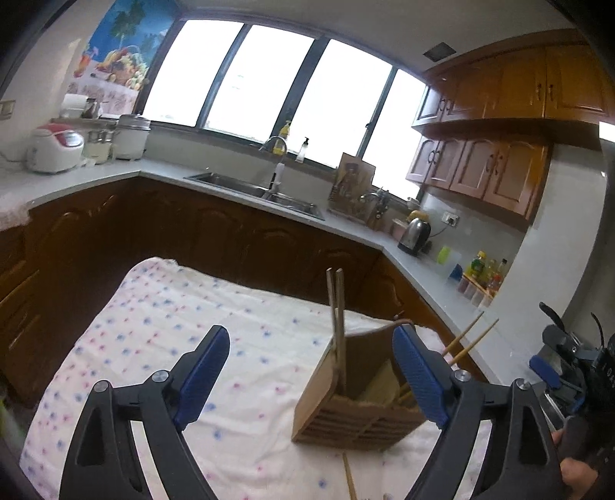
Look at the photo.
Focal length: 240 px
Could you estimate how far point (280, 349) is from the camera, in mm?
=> About 347 mm from the camera.
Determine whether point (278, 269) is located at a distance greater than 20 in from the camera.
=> Yep.
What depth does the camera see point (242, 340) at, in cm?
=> Point (242, 340) sits about 34 cm away.
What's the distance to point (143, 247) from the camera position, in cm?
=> The depth is 108 cm.
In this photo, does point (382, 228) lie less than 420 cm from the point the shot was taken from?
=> Yep.
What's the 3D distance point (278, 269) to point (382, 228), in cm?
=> About 90 cm apart.
